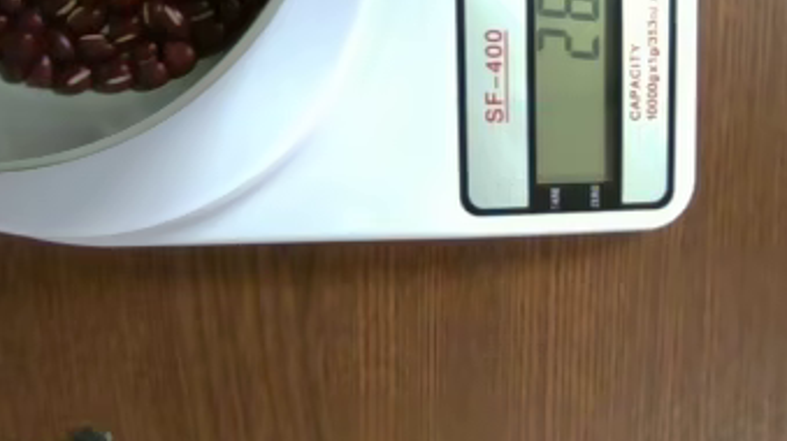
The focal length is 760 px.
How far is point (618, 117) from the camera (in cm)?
19.3
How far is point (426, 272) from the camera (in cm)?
21.3
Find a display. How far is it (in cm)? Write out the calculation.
Pixel: (572, 47)
Endpoints: (534, 79), (606, 77)
Apparent size = sqrt((606 - 534)**2 + (79 - 77)**2) = 72 px
Physical size ~ 1.9 cm
Depth = focal length * physical size / apparent size = 760 * 1.9 / 72 = 20.1 cm
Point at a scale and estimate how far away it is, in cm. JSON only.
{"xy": [449, 100], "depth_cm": 18.5}
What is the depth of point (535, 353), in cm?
21.8
